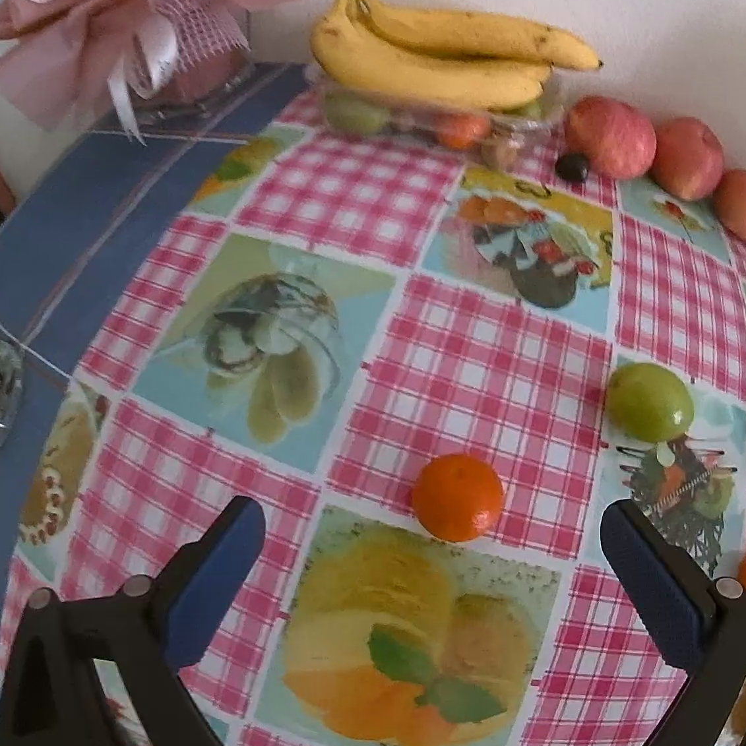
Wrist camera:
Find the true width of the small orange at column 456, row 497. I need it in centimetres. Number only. 3.6
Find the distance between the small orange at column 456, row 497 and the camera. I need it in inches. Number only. 5.8
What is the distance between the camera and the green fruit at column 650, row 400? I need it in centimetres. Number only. 17.1
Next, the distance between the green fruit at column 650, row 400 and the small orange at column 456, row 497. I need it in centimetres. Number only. 10.3
